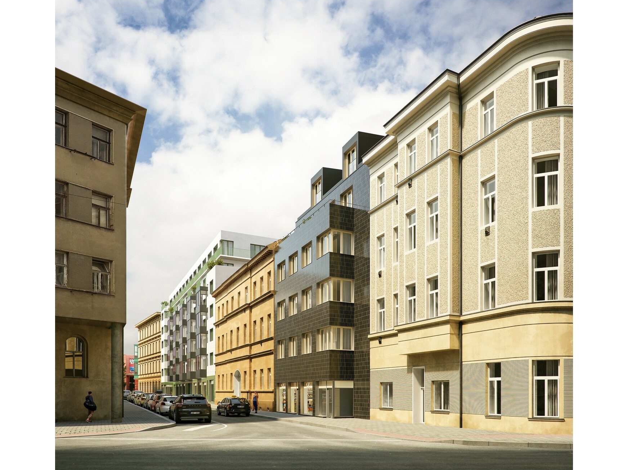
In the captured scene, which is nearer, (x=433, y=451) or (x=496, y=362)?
(x=433, y=451)

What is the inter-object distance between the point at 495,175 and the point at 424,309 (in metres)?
7.30

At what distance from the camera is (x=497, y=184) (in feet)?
87.8

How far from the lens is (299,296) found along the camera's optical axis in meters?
48.7

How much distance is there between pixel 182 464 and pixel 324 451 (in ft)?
14.5

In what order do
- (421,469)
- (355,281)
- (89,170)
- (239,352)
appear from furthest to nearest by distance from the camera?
(239,352) → (355,281) → (89,170) → (421,469)

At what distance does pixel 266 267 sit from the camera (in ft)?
193

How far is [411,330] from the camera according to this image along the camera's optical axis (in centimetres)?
3268

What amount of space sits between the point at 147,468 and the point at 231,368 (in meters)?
58.0

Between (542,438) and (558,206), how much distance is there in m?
7.89

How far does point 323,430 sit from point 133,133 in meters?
18.8

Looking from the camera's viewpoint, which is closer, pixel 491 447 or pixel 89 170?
pixel 491 447

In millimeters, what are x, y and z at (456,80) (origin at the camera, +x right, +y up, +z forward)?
(6117, 6570, 29882)

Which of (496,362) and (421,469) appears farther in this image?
(496,362)

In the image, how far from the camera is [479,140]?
28292 mm

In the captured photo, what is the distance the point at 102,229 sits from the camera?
30.7m

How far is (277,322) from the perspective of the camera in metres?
54.2

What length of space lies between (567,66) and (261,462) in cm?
1793

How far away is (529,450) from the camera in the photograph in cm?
1891

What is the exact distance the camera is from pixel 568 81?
979 inches

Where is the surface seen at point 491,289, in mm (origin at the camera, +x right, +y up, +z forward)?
(6940, -2128, 27415)

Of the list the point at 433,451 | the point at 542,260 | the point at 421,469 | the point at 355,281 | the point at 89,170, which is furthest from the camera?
the point at 355,281

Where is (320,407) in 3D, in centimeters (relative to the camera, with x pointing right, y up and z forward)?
(42, -1048, 4276)
